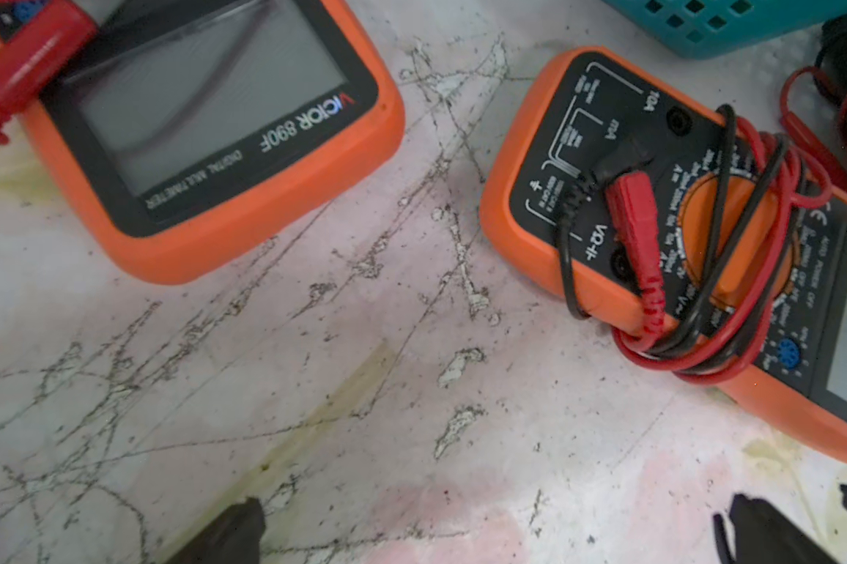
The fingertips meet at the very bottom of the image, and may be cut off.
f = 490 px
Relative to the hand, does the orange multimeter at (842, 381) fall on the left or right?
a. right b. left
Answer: a
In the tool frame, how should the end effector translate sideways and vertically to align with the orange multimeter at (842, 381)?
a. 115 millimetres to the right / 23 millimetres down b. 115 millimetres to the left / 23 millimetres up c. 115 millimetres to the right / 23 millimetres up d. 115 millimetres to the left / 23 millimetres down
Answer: a
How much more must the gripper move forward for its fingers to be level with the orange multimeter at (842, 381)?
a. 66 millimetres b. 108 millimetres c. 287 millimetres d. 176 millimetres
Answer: a
